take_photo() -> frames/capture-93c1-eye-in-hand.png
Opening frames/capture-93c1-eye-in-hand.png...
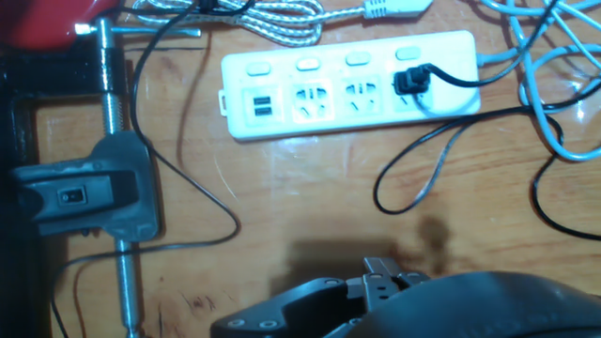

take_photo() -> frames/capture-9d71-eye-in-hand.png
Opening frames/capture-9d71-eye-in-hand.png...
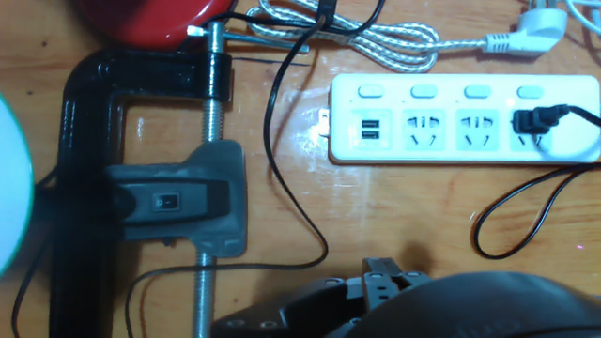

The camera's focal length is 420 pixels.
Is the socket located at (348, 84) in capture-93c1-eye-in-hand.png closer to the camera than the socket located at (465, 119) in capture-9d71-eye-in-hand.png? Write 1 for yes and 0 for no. 0
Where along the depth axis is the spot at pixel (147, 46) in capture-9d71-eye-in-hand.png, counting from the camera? 27.8 cm
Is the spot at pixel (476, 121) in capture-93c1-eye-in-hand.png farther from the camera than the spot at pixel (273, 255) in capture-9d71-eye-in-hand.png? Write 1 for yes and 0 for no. 1
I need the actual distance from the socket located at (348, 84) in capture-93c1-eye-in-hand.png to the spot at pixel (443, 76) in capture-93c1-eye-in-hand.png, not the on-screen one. 8.9 cm
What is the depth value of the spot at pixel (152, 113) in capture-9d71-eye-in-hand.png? 29.4 cm
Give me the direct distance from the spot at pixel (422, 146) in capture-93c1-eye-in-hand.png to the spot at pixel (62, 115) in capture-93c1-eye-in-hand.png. 32.7 cm
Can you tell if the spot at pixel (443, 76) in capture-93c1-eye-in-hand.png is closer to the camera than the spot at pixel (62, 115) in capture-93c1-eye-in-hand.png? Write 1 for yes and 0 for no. 1
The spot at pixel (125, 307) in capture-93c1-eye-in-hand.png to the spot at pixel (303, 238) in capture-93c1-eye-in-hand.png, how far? 16.5 cm
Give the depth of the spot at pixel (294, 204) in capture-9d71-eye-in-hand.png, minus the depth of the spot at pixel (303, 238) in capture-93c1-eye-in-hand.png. -9.3 cm
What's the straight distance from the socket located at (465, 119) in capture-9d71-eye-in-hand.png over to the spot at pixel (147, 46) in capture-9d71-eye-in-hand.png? 21.1 cm
